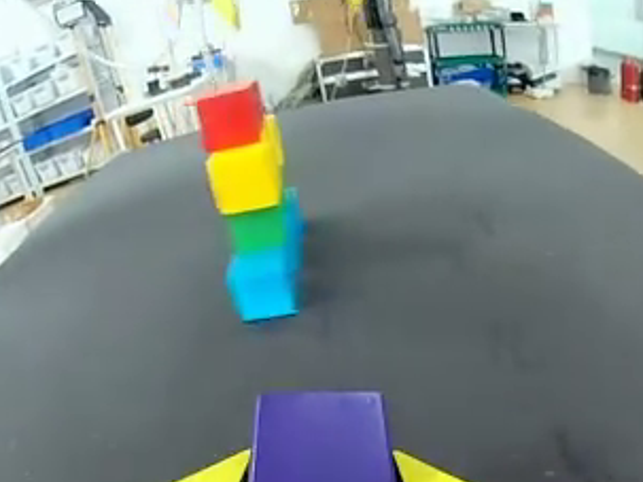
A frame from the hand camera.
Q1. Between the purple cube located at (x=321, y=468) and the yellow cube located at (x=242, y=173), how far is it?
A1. around 16.5 cm

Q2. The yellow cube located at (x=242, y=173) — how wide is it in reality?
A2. around 3.6 cm

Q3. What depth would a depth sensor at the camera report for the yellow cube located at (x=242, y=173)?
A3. around 21.7 cm

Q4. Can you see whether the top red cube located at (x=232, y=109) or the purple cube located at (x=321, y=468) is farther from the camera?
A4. the top red cube

